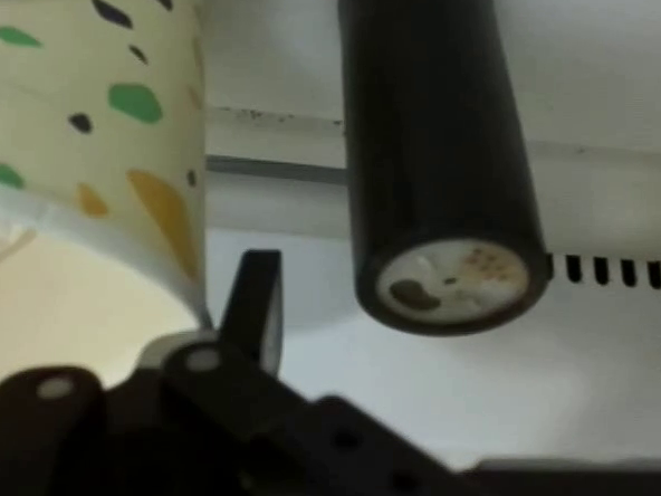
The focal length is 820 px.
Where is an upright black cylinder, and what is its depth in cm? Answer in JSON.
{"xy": [440, 113], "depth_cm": 16.7}
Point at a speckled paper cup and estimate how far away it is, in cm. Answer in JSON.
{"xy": [60, 35], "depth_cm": 14.5}
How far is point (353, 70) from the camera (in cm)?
19.1
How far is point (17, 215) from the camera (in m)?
0.115
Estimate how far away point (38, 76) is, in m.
0.135
